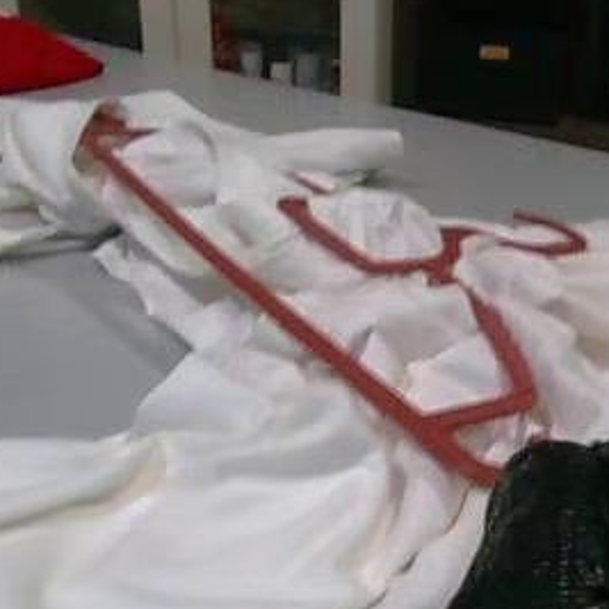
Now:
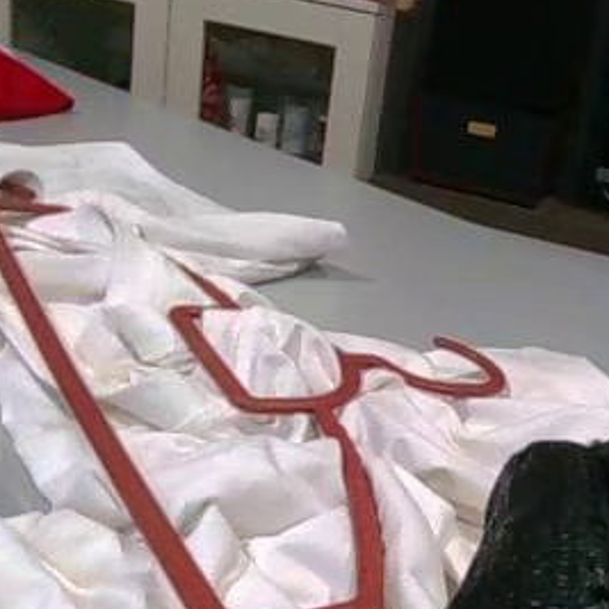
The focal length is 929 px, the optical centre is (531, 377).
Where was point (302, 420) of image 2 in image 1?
[420, 276]
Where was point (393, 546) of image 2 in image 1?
[536, 356]
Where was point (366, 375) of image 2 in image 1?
[463, 242]
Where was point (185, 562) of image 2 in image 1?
[365, 375]
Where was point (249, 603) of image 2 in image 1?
[428, 400]
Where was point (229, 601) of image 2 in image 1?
[410, 399]
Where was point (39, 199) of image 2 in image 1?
[130, 125]
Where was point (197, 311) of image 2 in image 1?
[302, 200]
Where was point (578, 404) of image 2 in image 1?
out of view
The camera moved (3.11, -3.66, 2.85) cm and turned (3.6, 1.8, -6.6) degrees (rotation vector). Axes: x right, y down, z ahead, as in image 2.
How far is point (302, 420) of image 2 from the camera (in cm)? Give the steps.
Match in image 1: (420, 276)
Lens distortion: small
Without the rotation = (420, 276) rotated by (-3.6, -1.8, 6.6) degrees = (400, 321)
Disparity in y = 321 - 420 = -99 px
Pixels from centre = 321 - 377 = -56 px
Depth = (focal length * move down - pixels from centre * move ahead) / disparity = (929 * (-3.66) - (-56) * 2.85) / (-99) = (-3400.14 - (-159.6)) / (-99) = -3240.54 / (-99) = 32.7 cm
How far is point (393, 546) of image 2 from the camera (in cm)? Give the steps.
Match in image 1: (536, 356)
Lens distortion: small
Without the rotation = (536, 356) rotated by (-3.6, -1.8, 6.6) degrees = (506, 413)
Disparity in y = 413 - 546 = -133 px
Pixels from centre = 413 - 377 = 36 px
Depth = (focal length * move down - pixels from centre * move ahead) / disparity = (929 * (-3.66) - 36 * 2.85) / (-133) = (-3400.14 - 102.6) / (-133) = -3502.74 / (-133) = 26.3 cm
